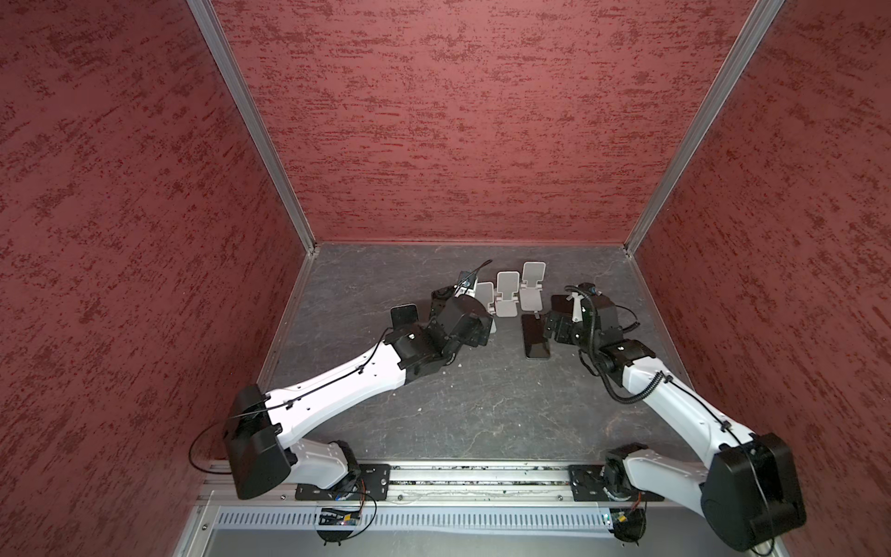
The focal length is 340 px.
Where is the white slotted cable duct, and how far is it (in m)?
(273, 519), 0.716 m
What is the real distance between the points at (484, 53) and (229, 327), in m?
0.901
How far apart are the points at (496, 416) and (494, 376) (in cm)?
10.5
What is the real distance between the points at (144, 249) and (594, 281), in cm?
115.6
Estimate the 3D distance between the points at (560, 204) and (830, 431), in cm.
79.9
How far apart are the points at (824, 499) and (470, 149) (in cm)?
106.1
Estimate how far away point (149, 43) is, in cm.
61.0
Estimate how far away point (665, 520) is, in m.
0.728
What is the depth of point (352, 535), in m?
0.697
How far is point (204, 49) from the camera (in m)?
0.753
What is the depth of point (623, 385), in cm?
59.8
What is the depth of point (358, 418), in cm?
84.8
